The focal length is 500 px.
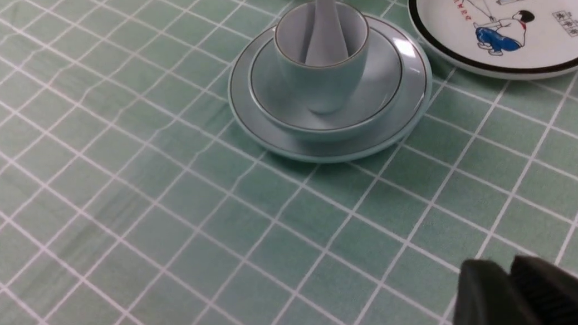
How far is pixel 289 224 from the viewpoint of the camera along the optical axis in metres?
0.399

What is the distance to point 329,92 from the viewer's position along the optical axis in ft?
1.302

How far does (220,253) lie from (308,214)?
2.93 inches

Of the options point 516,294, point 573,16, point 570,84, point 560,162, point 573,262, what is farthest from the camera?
point 573,16

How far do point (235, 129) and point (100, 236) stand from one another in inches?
5.62

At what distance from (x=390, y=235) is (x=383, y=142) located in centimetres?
7.6

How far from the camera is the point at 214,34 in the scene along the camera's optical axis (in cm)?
53.5

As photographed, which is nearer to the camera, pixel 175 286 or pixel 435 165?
pixel 175 286

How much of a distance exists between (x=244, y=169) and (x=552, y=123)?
26.5 centimetres

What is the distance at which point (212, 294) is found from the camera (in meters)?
0.375

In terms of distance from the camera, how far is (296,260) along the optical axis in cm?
38.1

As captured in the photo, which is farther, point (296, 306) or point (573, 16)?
point (573, 16)

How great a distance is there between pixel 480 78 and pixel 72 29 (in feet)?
1.410

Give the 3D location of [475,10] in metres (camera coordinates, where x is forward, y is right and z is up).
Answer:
(0.498, 0.186, 0.152)

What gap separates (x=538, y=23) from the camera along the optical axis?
477 millimetres

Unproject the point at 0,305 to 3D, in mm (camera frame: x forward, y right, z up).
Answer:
(393, -216, -108)

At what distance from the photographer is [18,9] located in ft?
1.962

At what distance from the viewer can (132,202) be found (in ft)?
1.413

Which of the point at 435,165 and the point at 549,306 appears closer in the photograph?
the point at 549,306

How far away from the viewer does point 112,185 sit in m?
0.443

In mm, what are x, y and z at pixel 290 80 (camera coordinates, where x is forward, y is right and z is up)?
(402, 1, 65)

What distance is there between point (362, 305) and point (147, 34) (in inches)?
14.42

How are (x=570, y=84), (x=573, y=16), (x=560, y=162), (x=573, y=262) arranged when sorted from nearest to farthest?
(x=573, y=262)
(x=560, y=162)
(x=570, y=84)
(x=573, y=16)
